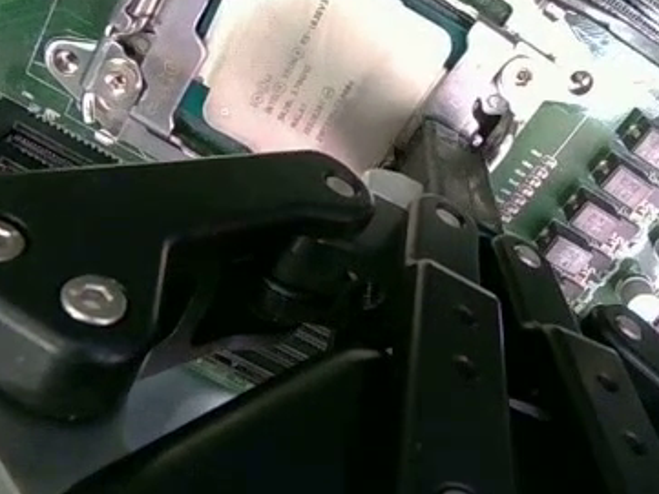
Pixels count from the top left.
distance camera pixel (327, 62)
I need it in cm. roughly 14.3 cm
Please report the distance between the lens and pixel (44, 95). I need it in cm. roughly 16.3 cm
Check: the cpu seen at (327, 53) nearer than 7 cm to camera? no
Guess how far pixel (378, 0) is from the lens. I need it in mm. roughly 136 mm
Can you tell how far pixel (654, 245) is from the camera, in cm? roughly 16.4 cm
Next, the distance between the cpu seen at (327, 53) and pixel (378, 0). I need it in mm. roughly 15 mm
